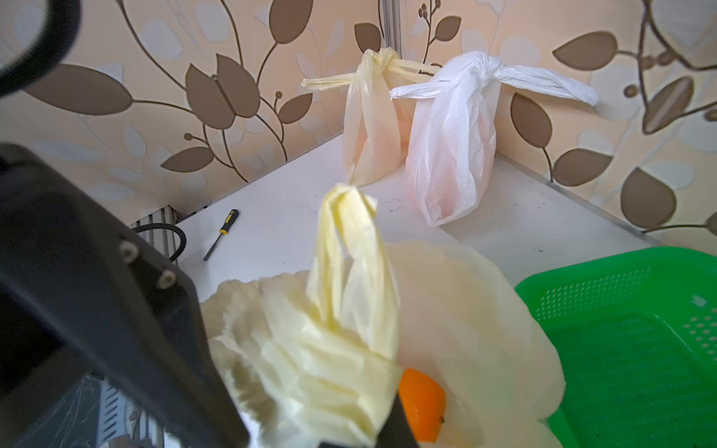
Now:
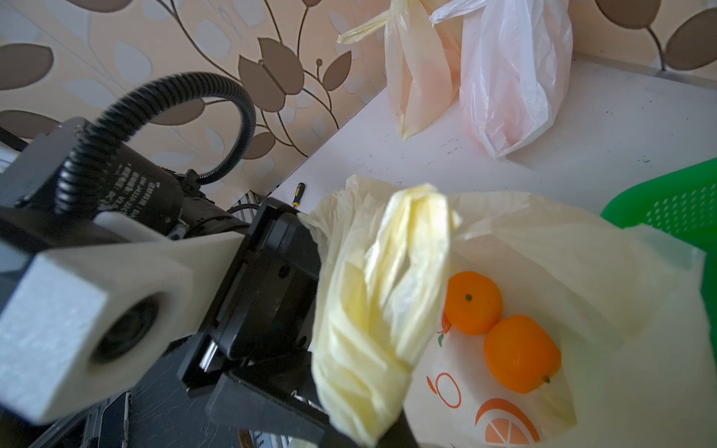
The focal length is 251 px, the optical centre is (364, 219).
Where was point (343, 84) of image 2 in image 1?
[299, 121]
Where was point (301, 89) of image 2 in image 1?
[255, 114]
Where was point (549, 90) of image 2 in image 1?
[477, 180]
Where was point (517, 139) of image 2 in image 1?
[450, 213]
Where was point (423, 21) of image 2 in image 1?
[383, 93]
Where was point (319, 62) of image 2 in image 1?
[279, 94]
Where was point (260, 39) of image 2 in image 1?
[218, 56]
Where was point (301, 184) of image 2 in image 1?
[235, 210]
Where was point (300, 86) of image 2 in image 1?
[254, 111]
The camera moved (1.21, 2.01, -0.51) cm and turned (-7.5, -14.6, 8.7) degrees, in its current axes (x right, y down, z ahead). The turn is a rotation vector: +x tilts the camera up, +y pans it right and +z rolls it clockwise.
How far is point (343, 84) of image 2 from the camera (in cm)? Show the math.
In image 1: (299, 121)
Lens distortion: small, but non-square pixels can throw off triangulation
Estimated depth ≈ 71.8 cm
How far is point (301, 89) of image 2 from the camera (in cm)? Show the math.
In image 1: (255, 114)
Lens distortion: small, but non-square pixels can throw off triangulation
Estimated depth ≈ 67.5 cm
